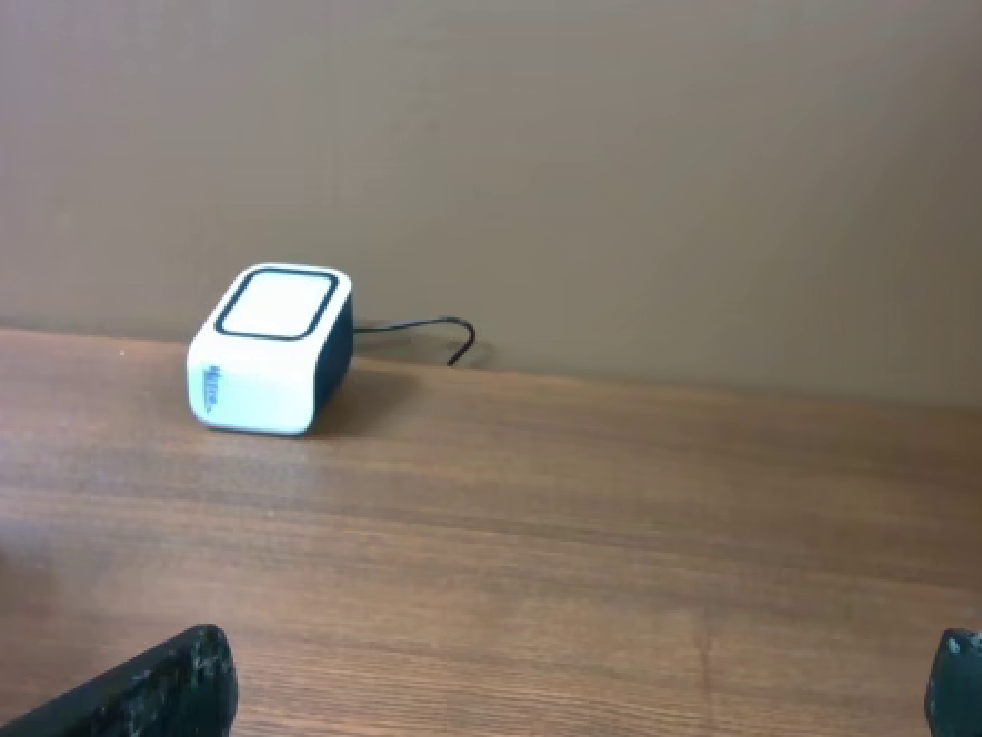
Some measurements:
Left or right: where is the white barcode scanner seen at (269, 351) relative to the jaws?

Left

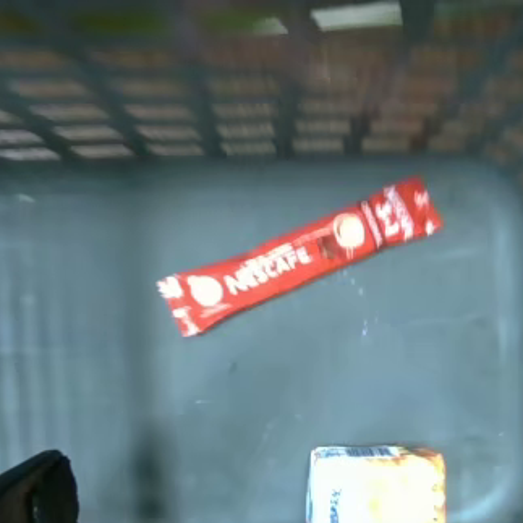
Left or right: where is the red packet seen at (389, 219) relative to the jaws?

Right

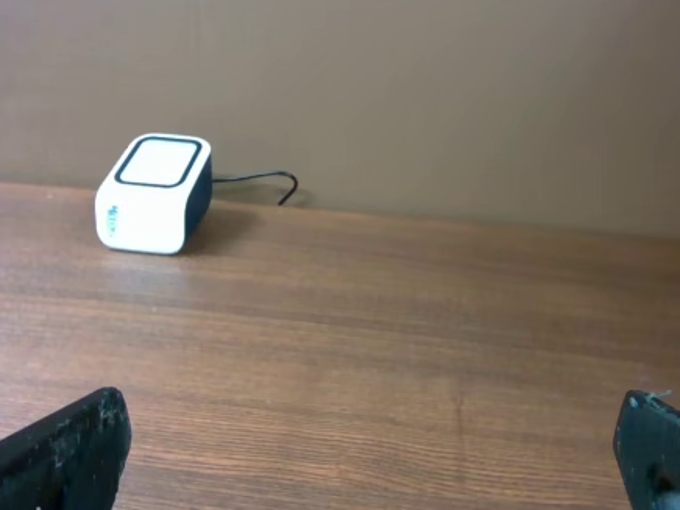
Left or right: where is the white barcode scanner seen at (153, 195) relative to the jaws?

Left

